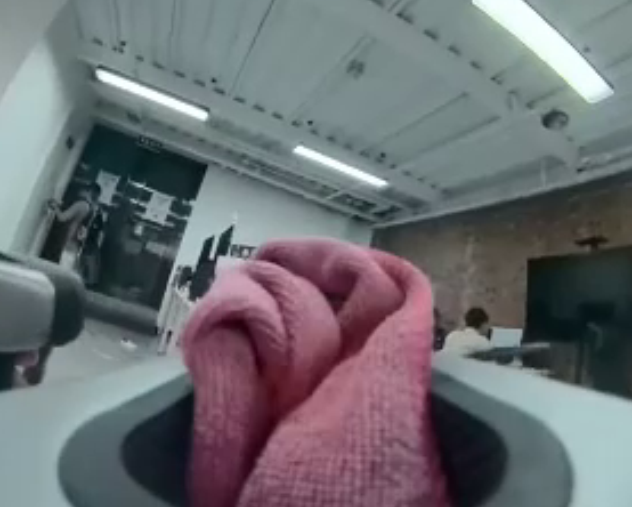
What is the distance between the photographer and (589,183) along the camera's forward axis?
2950 mm

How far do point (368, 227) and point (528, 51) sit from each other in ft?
13.331

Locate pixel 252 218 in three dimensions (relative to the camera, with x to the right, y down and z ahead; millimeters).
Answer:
(-1011, -541, 5395)

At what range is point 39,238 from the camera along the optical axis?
14.584 feet

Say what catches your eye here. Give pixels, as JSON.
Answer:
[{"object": "cloth", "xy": [304, 428]}]

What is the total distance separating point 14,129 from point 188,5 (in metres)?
2.058

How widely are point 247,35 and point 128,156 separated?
126.88 inches

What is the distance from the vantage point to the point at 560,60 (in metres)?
1.625

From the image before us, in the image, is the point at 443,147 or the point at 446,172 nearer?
the point at 443,147

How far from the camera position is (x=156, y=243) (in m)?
5.041

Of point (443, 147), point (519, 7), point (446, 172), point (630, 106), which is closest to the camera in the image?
point (519, 7)

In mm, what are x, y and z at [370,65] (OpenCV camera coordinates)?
(482, -1652, 2716)

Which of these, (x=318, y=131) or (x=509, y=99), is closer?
(x=509, y=99)

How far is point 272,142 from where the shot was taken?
184.34 inches

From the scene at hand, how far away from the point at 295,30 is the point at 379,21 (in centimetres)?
81.6

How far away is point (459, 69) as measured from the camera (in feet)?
7.646

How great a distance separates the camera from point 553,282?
276.0 cm

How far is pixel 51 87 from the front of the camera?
2.915 m
